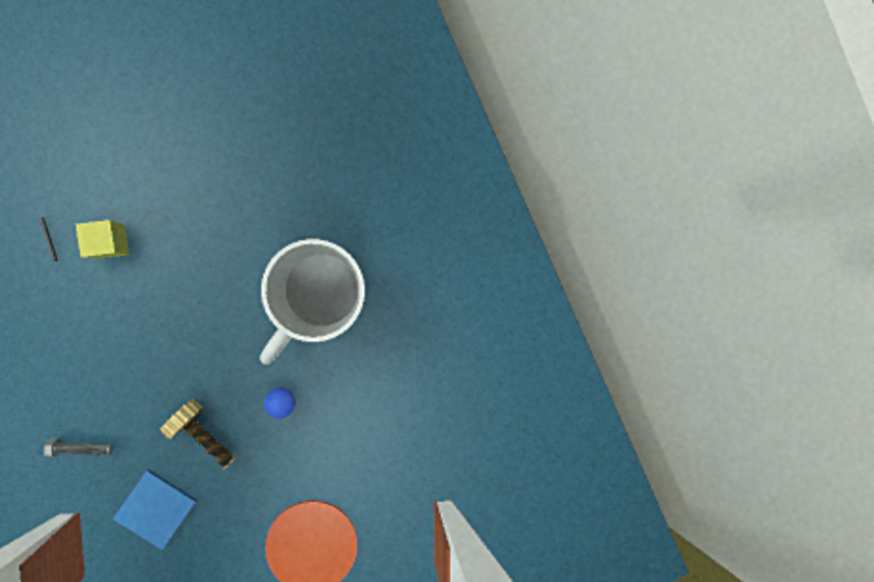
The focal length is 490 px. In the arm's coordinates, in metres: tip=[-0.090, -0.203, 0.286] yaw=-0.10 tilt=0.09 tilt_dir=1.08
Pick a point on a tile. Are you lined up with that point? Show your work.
Tile: at (155, 508)
Spot straight below the gripper: (325, 355)
Gap right in the picture ≈ -0.159 m
Gap up in the picture ≈ -0.138 m
Picture right, in the arm's axes = (cos(yaw), sin(yaw)) = (cos(-0.10), sin(-0.10)) = (0.995, -0.100)
Picture up, in the arm's axes = (-sin(yaw), cos(yaw)) = (0.100, 0.995)
Move = gap right × picture right + gap up × picture up = -0.159 × (0.995, -0.100) + (-0.138) × (0.100, 0.995) = (-0.172, -0.121) m
New position = tip + move = (-0.090, -0.203) + (-0.172, -0.121) = (-0.262, -0.324) m
Distance to move = √((-0.172)² + (-0.121)²) = 0.210 m
Lined up (within 0.02 m)? 0.210 ≥ 0.02, so no
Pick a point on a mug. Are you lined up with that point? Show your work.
Mug: at (310, 294)
Spot straight below the gripper: (325, 355)
Gap right in the picture ≈ -0.014 m
Gap up in the picture ≈ 0.058 m
Picture right, in the arm's axes = (cos(yaw), sin(yaw)) = (cos(-0.10), sin(-0.10)) = (0.995, -0.100)
Picture up, in the arm's axes = (-sin(yaw), cos(yaw)) = (0.100, 0.995)
Move = gap right × picture right + gap up × picture up = -0.014 × (0.995, -0.100) + 0.058 × (0.100, 0.995) = (-0.008, 0.059) m
New position = tip + move = (-0.090, -0.203) + (-0.008, 0.059) = (-0.098, -0.144) m
Distance to move = √((-0.008)² + 0.059²) = 0.060 m
Lined up (within 0.02 m)? 0.060 ≥ 0.02, so no
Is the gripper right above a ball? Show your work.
Ball: at (279, 403)
Spot straight below the gripper: (325, 355)
Gap right in the picture ≈ -0.040 m
Gap up in the picture ≈ -0.038 m
Picture right, in the arm's axes = (cos(yaw), sin(yaw)) = (cos(-0.10), sin(-0.10)) = (0.995, -0.100)
Picture up, in the arm's axes = (-sin(yaw), cos(yaw)) = (0.100, 0.995)
Move = gap right × picture right + gap up × picture up = -0.040 × (0.995, -0.100) + (-0.038) × (0.100, 0.995) = (-0.044, -0.034) m
New position = tip + move = (-0.090, -0.203) + (-0.044, -0.034) = (-0.134, -0.237) m
Distance to move = √((-0.044)² + (-0.034)²) = 0.056 m
Lined up (within 0.02 m)? 0.056 ≥ 0.02, so no
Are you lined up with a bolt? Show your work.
Bolt: at (197, 432)
Spot straight below the gripper: (325, 355)
Gap right in the picture ≈ -0.114 m
Gap up in the picture ≈ -0.063 m
Picture right, in the arm's axes = (cos(yaw), sin(yaw)) = (cos(-0.10), sin(-0.10)) = (0.995, -0.100)
Picture up, in the arm's axes = (-sin(yaw), cos(yaw)) = (0.100, 0.995)
Move = gap right × picture right + gap up × picture up = -0.114 × (0.995, -0.100) + (-0.063) × (0.100, 0.995) = (-0.120, -0.051) m
New position = tip + move = (-0.090, -0.203) + (-0.120, -0.051) = (-0.210, -0.254) m
Distance to move = √((-0.120)² + (-0.051)²) = 0.130 m
Lined up (within 0.02 m)? 0.130 ≥ 0.02, so no
